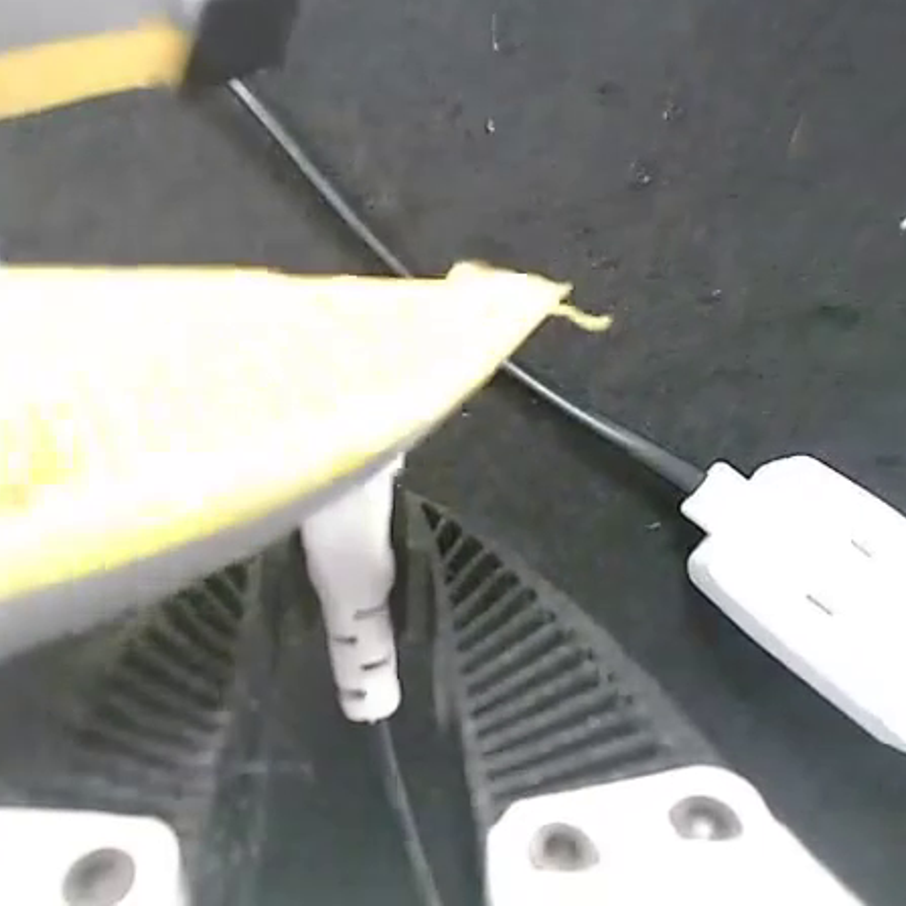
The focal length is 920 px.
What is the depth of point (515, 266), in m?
0.178
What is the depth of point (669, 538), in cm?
16.9
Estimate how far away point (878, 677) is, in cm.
14.6
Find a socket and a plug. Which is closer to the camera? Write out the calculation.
Socket: at (866, 605), depth: about 14.9 cm
Plug: at (351, 625), depth: about 11.7 cm
Comparison: 11.7 < 14.9
Closer to the camera: plug
